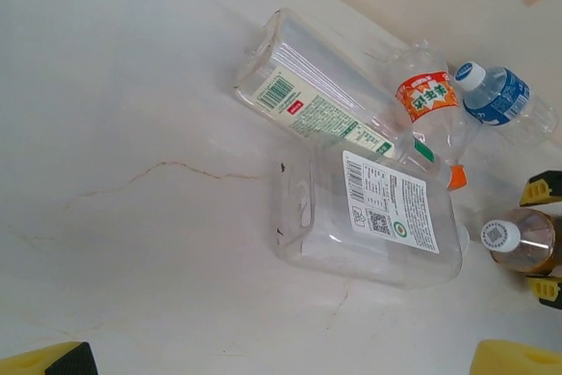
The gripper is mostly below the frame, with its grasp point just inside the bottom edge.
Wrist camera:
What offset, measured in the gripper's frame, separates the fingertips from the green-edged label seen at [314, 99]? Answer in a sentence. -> To bring the fingertips to the green-edged label seen at [314, 99], the gripper must move 2.3cm right, 3.4cm up and 19.8cm forward.
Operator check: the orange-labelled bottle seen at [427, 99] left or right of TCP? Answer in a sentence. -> Relative to the gripper, the orange-labelled bottle seen at [427, 99] is on the right.
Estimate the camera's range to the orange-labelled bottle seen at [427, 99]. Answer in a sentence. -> Judging by eye, the orange-labelled bottle seen at [427, 99] is 36.1cm from the camera.
